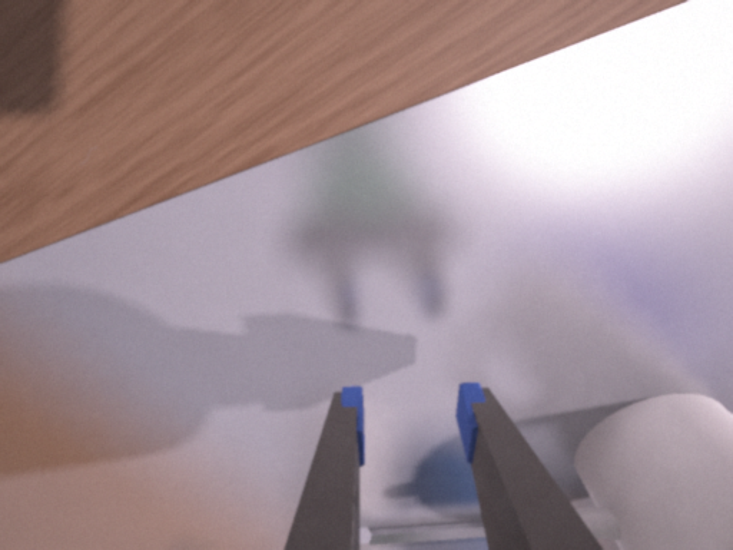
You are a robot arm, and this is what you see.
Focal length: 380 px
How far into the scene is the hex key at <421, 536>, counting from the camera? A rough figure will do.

19 centimeters

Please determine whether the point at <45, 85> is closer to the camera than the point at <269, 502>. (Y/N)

Y

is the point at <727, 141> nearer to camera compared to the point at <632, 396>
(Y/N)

Y

